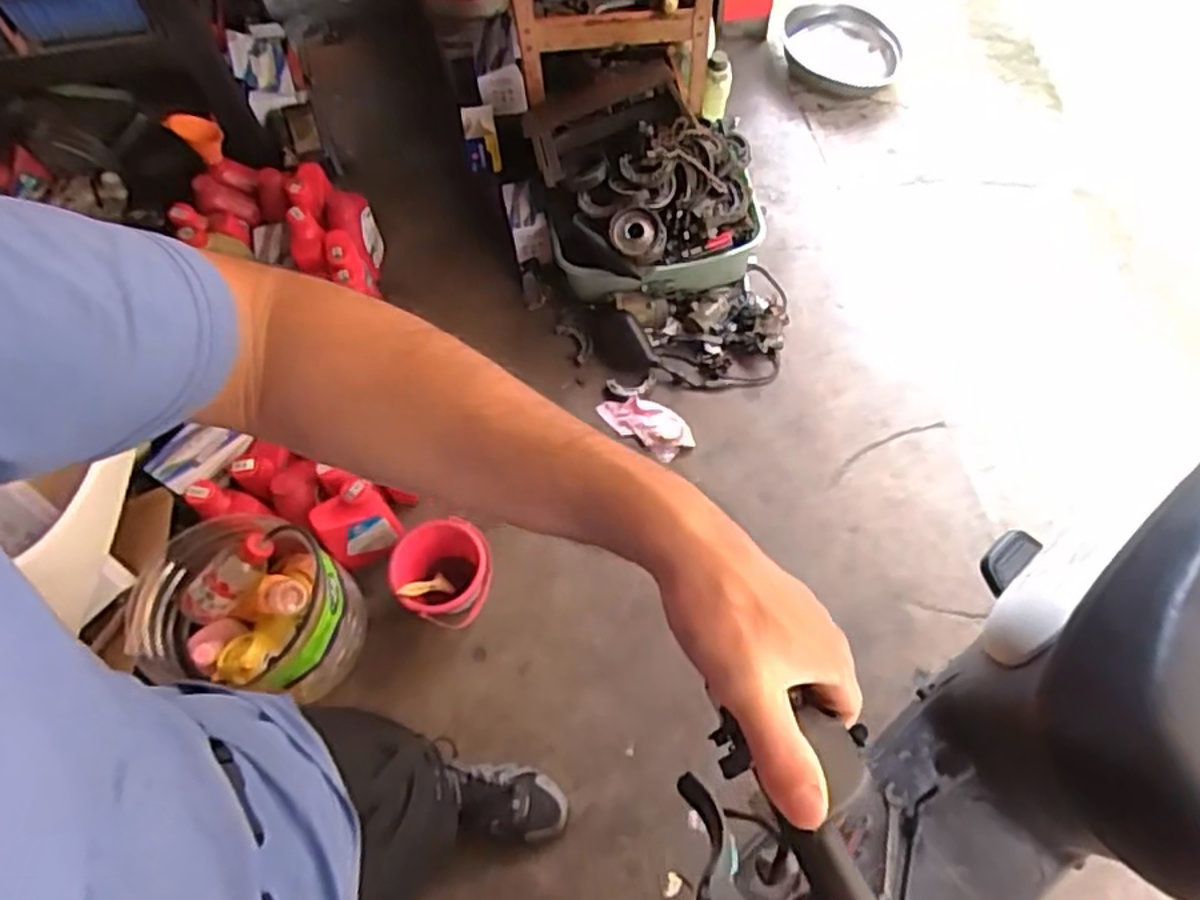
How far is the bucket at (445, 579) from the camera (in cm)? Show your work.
Endpoints: (450, 517), (450, 627)
Physical span ~ 18.7 cm
Span in the image = 627 - 517 = 110 px
Focal length ~ 780 px
Depth = focal length * physical span / span in the image = 780 * 18.7 / 110 = 132.6 cm
